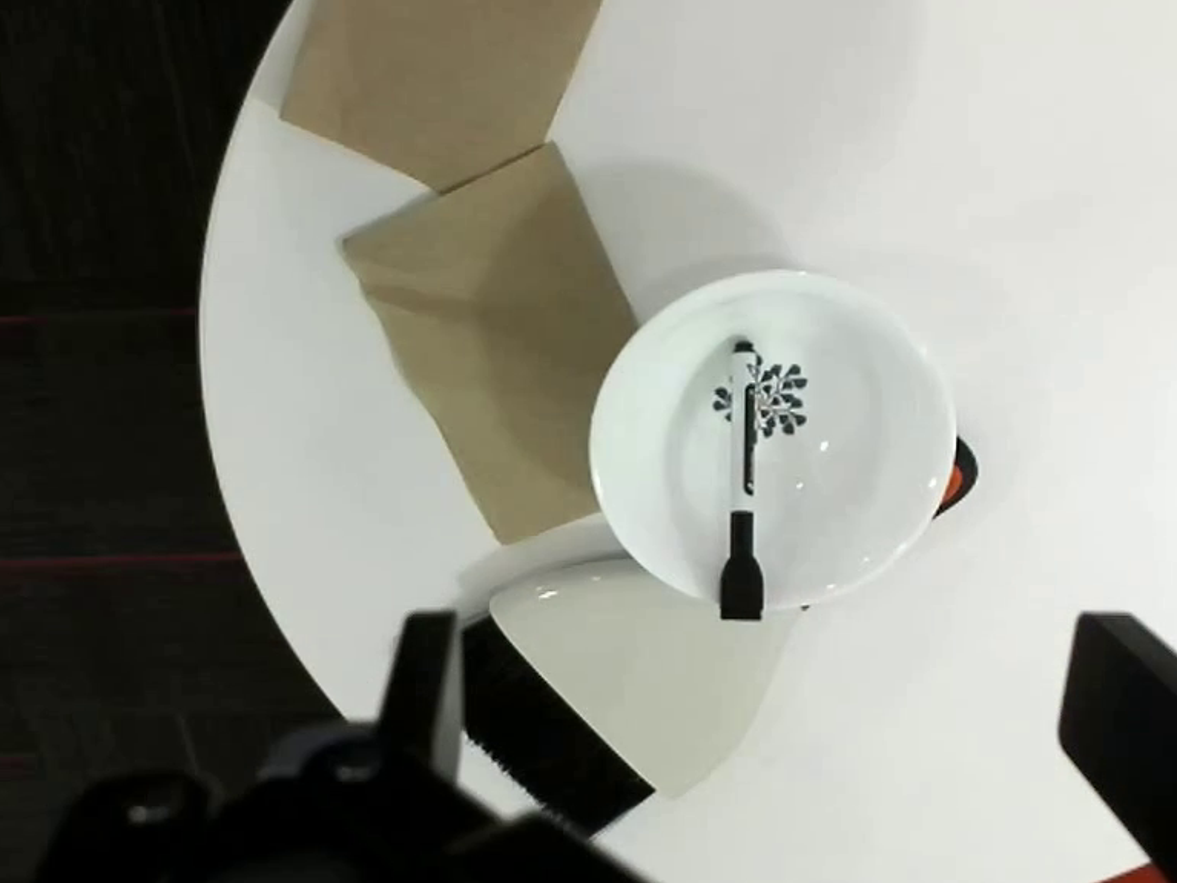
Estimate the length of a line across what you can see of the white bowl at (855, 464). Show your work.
Actual size ≈ 14.0 cm
Opposite edges: (640, 562), (898, 322)
Size in the image = √((898 - 640)² + (562 - 322)²) = 352 px
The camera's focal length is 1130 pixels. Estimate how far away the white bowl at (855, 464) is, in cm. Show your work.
Depth = focal length · actual size / size in the image = 1130 · 14.0 / 352 = 44.9 cm
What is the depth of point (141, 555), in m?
1.415
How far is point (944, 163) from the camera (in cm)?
45.7
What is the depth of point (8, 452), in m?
1.368
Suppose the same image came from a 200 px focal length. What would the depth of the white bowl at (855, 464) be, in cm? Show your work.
Depth = focal length · actual size / size in the image = 200 · 14.0 / 352 = 8.0 cm
